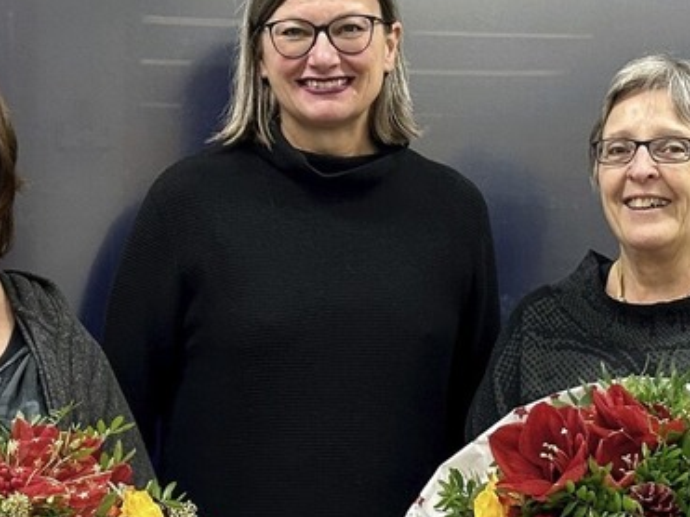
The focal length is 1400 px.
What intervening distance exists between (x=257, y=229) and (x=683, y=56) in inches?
41.4

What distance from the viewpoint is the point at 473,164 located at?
9.32 feet

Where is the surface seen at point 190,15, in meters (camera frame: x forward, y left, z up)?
(2.73, 0.30, 0.48)

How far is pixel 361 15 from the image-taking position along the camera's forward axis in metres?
2.33

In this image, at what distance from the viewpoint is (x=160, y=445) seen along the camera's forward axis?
2615 mm

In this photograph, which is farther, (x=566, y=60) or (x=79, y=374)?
(x=566, y=60)

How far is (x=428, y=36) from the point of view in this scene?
9.21 feet

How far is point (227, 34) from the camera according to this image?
108 inches

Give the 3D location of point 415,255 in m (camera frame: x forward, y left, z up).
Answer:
(2.39, -0.12, 0.00)

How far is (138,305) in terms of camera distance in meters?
2.36

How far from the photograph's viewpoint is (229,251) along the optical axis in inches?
91.6

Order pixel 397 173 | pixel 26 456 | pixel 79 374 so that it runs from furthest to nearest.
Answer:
pixel 397 173 → pixel 79 374 → pixel 26 456

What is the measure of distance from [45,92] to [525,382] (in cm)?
114

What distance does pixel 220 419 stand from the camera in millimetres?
2306

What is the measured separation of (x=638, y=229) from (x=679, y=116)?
18 centimetres

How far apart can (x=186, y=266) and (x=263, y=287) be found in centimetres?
14

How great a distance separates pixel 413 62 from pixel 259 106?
0.49 m

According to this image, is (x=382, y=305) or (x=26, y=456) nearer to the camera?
(x=26, y=456)

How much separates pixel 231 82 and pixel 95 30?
0.28 m

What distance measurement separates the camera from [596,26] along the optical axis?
2846 millimetres

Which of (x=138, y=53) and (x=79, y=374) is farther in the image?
(x=138, y=53)

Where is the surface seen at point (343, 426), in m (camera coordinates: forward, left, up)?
(2.29, 0.00, -0.28)

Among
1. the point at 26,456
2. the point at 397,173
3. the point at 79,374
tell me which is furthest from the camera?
the point at 397,173
